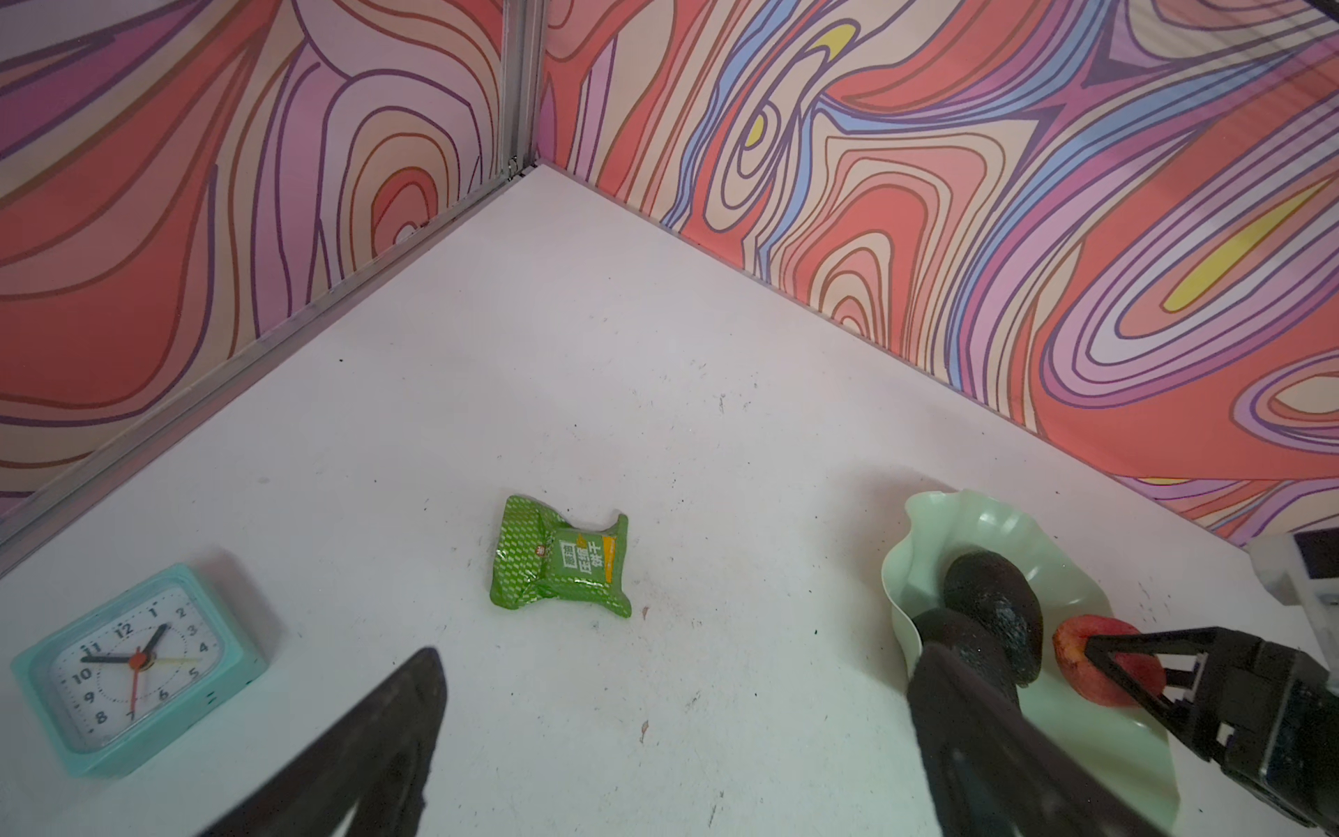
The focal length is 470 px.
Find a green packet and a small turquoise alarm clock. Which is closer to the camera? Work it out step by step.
Green packet: pixel (551, 562), depth ≈ 29.8 cm
Small turquoise alarm clock: pixel (132, 672), depth ≈ 20.6 cm
Comparison: 20.6 < 29.8
Closer to the camera: small turquoise alarm clock
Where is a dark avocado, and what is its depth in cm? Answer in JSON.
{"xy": [987, 591], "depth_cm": 36.3}
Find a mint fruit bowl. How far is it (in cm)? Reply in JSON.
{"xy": [1113, 742], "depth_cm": 34.2}
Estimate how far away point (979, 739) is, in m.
0.07
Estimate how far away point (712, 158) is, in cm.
55.3
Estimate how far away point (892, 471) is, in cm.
47.7
